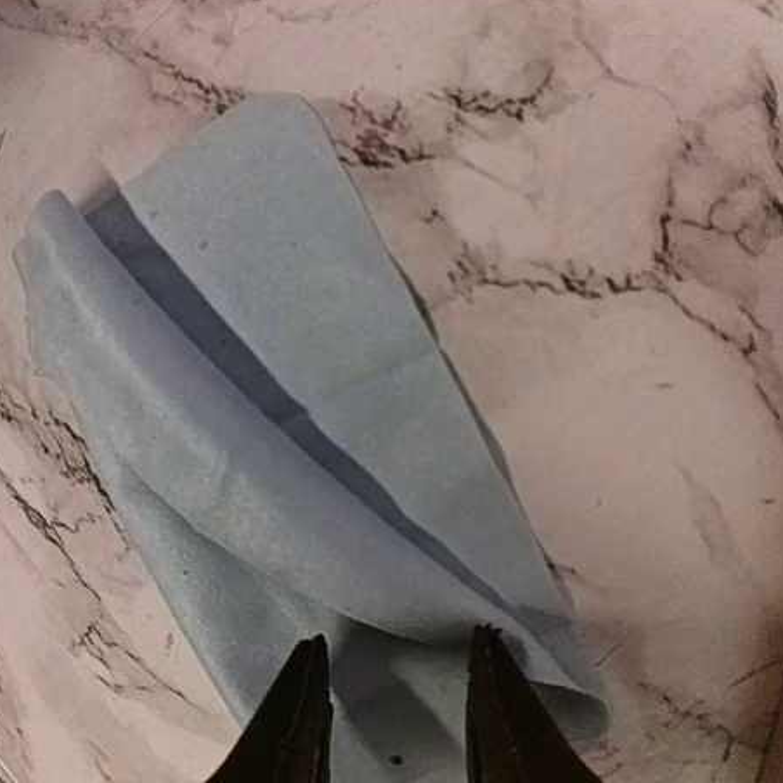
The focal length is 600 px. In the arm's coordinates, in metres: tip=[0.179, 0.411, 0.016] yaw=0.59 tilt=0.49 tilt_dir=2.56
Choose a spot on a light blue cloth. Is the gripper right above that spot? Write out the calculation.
Light blue cloth: at (307, 484)
Spot straight below the gripper: (401, 658)
Offset right in the picture ≈ -0.015 m
Offset up in the picture ≈ 0.032 m
Picture right, in the arm's axes = (cos(yaw), sin(yaw)) = (cos(0.59), sin(0.59)) = (0.831, 0.556)
Picture up, in the arm's axes = (-sin(yaw), cos(yaw)) = (-0.556, 0.831)
Move = offset right × picture right + offset up × picture up = -0.015 × (0.831, 0.556) + 0.032 × (-0.556, 0.831) = (-0.030, 0.018) m
New position = tip + move = (0.179, 0.411) + (-0.030, 0.018) = (0.149, 0.429) m
Length of the move = √((-0.030)² + 0.018²) = 0.035 m
Lined up (within 0.02 m)? 0.035 ≥ 0.02, so no
